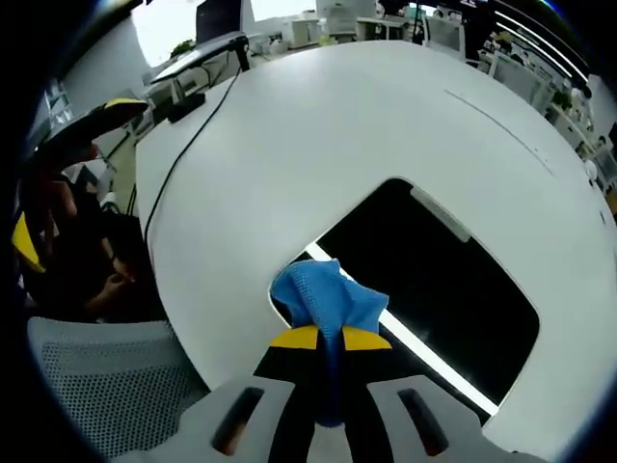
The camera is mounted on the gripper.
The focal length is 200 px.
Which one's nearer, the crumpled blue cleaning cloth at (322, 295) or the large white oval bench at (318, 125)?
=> Of the crumpled blue cleaning cloth at (322, 295) and the large white oval bench at (318, 125), nearest the camera position is the crumpled blue cleaning cloth.
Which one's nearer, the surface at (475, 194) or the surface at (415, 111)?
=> Of the surface at (475, 194) and the surface at (415, 111), nearest the camera position is the surface at (475, 194).
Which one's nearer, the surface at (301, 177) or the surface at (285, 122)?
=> Of the surface at (301, 177) and the surface at (285, 122), nearest the camera position is the surface at (301, 177).
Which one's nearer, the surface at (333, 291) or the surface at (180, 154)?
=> Of the surface at (333, 291) and the surface at (180, 154), nearest the camera position is the surface at (333, 291).
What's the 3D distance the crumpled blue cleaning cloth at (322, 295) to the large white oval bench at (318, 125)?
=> The crumpled blue cleaning cloth at (322, 295) and the large white oval bench at (318, 125) are 0.211 meters apart.
